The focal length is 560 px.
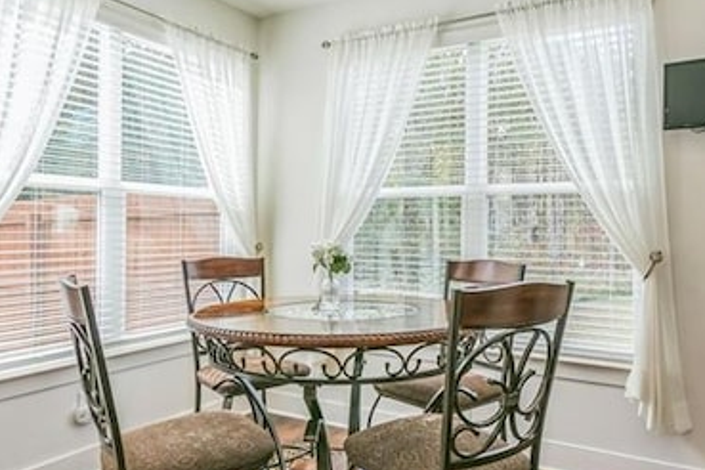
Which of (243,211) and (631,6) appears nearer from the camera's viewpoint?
(631,6)

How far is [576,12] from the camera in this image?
2628 millimetres

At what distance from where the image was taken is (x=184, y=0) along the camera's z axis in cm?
336

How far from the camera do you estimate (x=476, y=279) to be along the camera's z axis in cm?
267

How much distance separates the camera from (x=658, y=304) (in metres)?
2.39

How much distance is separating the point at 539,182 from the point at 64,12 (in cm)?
241

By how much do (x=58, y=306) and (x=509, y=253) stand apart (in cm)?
226

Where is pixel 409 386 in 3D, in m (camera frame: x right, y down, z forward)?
(0.25, 0.63, 2.33)

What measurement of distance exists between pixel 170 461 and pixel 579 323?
200cm

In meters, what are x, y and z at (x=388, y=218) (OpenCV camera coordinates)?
(0.23, -0.10, 3.37)

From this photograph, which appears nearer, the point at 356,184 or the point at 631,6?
the point at 631,6

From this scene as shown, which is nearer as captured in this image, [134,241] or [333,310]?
[333,310]

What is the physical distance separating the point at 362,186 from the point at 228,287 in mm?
1009

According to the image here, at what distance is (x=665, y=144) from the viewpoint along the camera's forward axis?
2455 millimetres

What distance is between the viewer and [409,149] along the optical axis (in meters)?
3.28

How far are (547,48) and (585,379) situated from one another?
165 centimetres

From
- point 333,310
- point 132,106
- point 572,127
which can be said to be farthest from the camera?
point 132,106

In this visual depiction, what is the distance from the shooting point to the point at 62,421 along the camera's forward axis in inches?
108

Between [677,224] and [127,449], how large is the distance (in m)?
2.36

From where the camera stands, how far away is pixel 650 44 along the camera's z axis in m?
2.45

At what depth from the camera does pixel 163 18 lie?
3229 millimetres

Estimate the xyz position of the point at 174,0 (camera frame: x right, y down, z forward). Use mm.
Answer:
(-1006, -1346, 3304)

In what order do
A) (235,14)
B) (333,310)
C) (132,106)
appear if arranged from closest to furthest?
(333,310) → (132,106) → (235,14)
